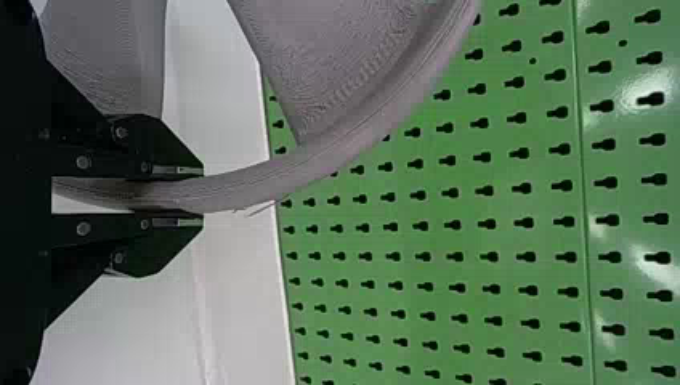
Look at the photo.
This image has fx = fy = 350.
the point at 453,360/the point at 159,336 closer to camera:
the point at 159,336
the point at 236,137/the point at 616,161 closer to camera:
the point at 616,161
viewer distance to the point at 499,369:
526 millimeters
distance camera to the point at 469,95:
510 millimeters
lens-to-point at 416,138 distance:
547 millimeters
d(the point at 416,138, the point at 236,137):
296 millimeters
